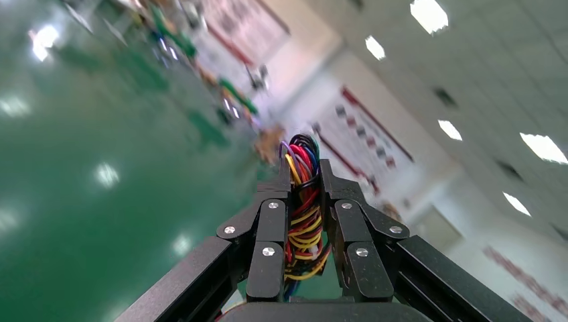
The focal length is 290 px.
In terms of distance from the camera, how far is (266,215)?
10.9 cm

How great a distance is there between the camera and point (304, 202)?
0.487 feet

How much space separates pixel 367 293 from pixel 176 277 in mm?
51

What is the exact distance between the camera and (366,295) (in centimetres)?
7.4

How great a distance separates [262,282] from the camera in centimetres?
7.9

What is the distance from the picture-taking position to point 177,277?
0.260 feet

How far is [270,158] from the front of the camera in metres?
4.601

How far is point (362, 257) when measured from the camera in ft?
0.284

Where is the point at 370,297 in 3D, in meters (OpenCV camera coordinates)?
(0.021, 0.034, 0.073)

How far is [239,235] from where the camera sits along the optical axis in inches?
3.85

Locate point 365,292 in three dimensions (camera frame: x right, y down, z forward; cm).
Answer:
(2.0, 3.3, 7.5)

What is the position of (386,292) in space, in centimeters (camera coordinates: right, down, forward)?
(2.6, 3.3, 7.5)

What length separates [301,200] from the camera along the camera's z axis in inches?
5.83
